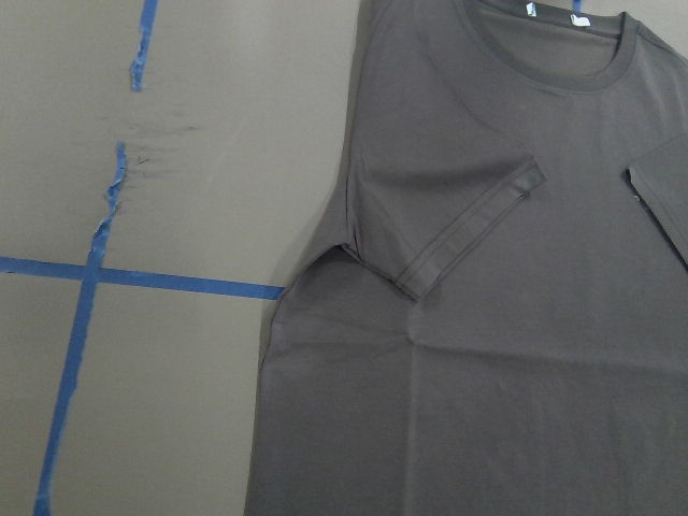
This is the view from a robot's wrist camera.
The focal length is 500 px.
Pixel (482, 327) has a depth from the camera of 38cm.
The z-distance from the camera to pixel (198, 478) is 31cm.
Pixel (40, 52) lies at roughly 37cm from the camera.
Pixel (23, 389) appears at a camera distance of 31cm.
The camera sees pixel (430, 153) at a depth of 42cm.
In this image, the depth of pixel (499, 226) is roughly 41cm.
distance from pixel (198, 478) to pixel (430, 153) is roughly 30cm
